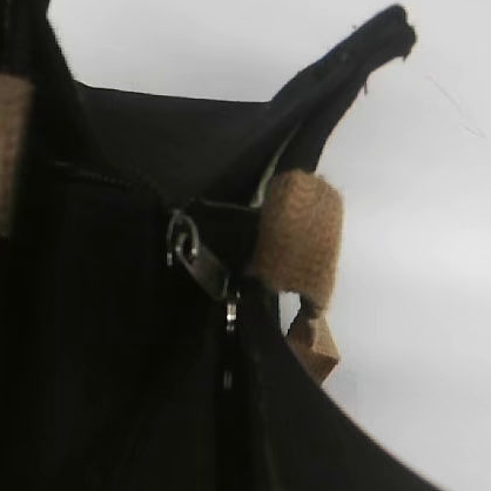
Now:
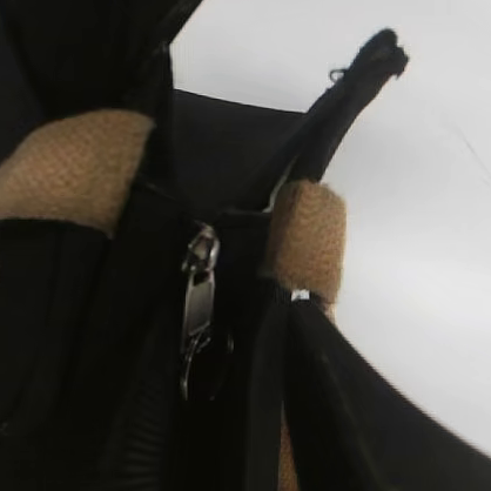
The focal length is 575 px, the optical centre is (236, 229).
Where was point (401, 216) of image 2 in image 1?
[390, 181]
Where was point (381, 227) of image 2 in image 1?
[370, 195]
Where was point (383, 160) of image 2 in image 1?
[362, 124]
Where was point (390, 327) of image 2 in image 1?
[396, 300]
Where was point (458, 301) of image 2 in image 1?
[465, 261]
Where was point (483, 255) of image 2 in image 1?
[484, 209]
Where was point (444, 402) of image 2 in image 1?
[466, 371]
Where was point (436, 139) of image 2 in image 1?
[415, 93]
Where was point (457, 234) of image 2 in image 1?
[453, 190]
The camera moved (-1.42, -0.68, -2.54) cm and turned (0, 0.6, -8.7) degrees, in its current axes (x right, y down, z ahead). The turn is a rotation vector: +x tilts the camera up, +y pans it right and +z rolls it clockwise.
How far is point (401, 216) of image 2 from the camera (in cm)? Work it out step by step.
In image 1: (390, 181)
Lens distortion: small
With the camera's turn undone = (390, 181) rotated by (0, -0.6, 8.7) degrees = (389, 204)
Parallax in x = 389 - 401 = -12 px
Pixels from centre = 389 - 236 = 153 px
Depth = (focal length * move right - pixels from centre * move ahead) / parallax = (575 * (-1.42) - 153 * (-2.54)) / (-12) = (-816.5 - (-388.62)) / (-12) = -427.88 / (-12) = 35.7 cm
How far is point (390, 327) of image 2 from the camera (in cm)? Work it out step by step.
In image 1: (396, 300)
Lens distortion: small
With the camera's turn undone = (396, 300) rotated by (0, -0.6, 8.7) degrees = (377, 323)
Parallax in x = 377 - 390 = -13 px
Pixels from centre = 377 - 236 = 141 px
Depth = (focal length * move right - pixels from centre * move ahead) / parallax = (575 * (-1.42) - 141 * (-2.54)) / (-13) = (-816.5 - (-358.14)) / (-13) = -458.36 / (-13) = 35.3 cm
